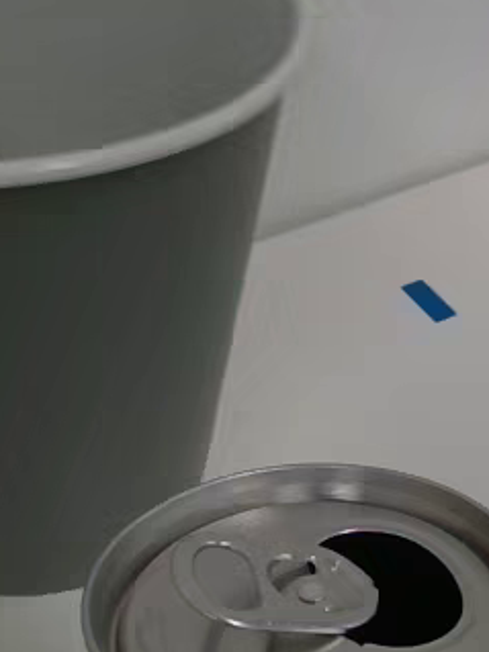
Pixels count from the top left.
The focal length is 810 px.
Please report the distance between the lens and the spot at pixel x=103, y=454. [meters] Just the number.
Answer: 0.286
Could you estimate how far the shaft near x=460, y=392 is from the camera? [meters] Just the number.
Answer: no shaft in view
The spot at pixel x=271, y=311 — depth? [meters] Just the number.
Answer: 0.495
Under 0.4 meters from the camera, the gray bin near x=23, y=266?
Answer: yes
